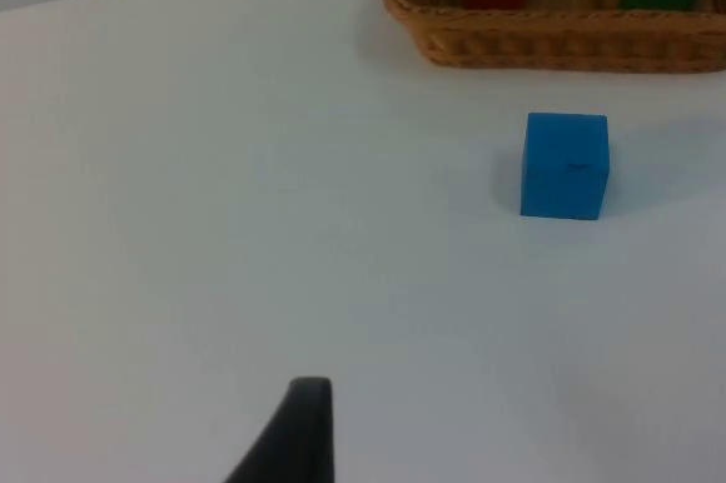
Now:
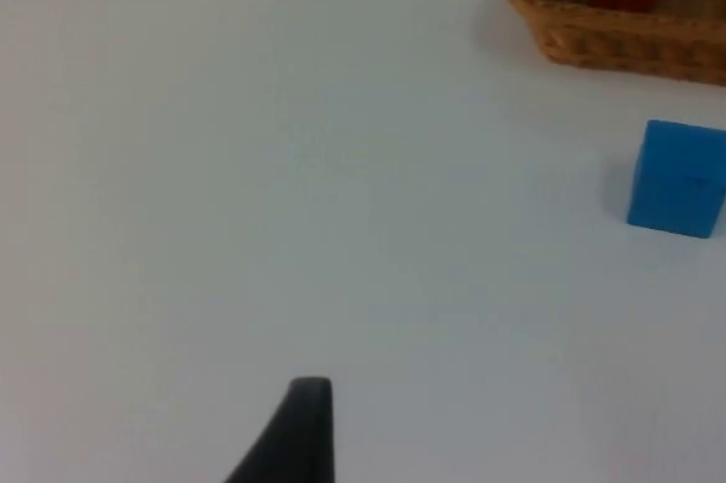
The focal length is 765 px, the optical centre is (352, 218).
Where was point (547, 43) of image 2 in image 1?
[428, 47]
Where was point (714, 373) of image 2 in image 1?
[616, 351]
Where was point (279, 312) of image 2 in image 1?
[188, 347]
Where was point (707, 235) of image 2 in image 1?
[596, 217]
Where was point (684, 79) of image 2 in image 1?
[560, 69]
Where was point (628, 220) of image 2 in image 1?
[522, 212]
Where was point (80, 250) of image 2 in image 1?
out of view
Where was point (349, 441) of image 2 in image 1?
hidden
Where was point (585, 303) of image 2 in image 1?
[489, 298]
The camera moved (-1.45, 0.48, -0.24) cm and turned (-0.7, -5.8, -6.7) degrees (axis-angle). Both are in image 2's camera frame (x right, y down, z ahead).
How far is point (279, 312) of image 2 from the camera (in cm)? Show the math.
Same point in image 1: (188, 347)
Lens distortion: small
With the camera's turn undone = (188, 347) rotated by (0.7, 5.8, 6.7) degrees = (255, 320)
Shift in x = 255 - 279 = -24 px
Pixels from centre = 255 - 352 = -97 px
Depth = (focal length * move right - pixels from centre * move ahead) / shift = (765 * (-1.45) - (-97) * (-0.24)) / (-24) = (-1109.25 - 23.28) / (-24) = -1132.53 / (-24) = 47.2 cm
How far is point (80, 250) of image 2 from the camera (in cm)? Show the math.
Same point in image 1: out of view, so can't triangulate
Estimated depth: about 51.3 cm
